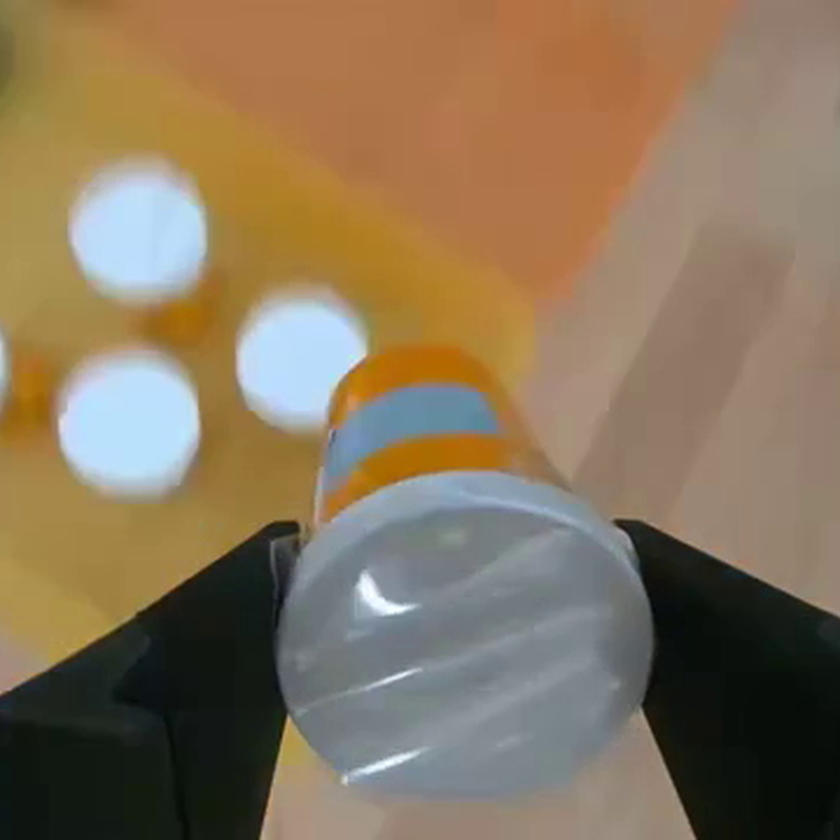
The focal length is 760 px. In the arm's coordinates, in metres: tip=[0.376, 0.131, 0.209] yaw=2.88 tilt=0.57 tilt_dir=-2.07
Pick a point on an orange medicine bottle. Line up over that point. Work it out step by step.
Orange medicine bottle: at (421, 432)
Where the gripper would land: (460, 558)
Error right in the image ≈ -0.007 m
Error up in the image ≈ 0.016 m
Image right, in the arm's axes = (cos(yaw), sin(yaw)) = (cos(2.88), sin(2.88)) = (-0.966, 0.259)
Image up, in the arm's axes = (-sin(yaw), cos(yaw)) = (-0.259, -0.966)
Move = error right · image right + error up · image up = -0.007 · (-0.966, 0.259) + 0.016 · (-0.259, -0.966) = (0.003, -0.017) m
New position = tip + move = (0.376, 0.131) + (0.003, -0.017) = (0.379, 0.114) m
Length of the move = √(0.003² + (-0.017)²) = 0.017 m
Lined up before the move (within 0.02 m)? 0.017 < 0.02, so yes
